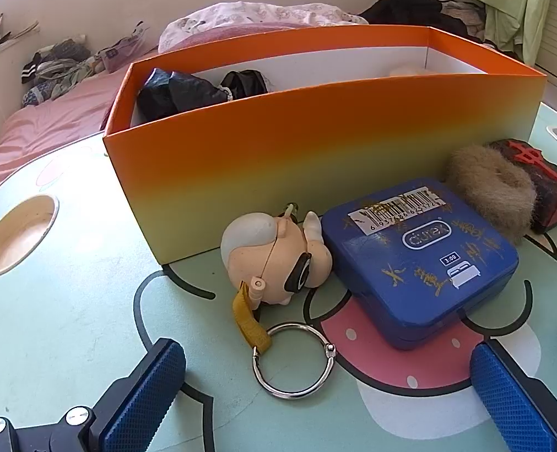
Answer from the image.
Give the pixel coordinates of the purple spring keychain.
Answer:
This photo doesn't show any purple spring keychain.
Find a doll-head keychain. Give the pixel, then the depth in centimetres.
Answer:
<273, 260>, 11.2 centimeters
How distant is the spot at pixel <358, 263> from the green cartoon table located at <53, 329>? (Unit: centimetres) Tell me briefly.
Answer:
Straight line: 14.0 centimeters.
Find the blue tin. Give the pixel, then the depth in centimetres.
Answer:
<419, 255>, 11.4 centimeters
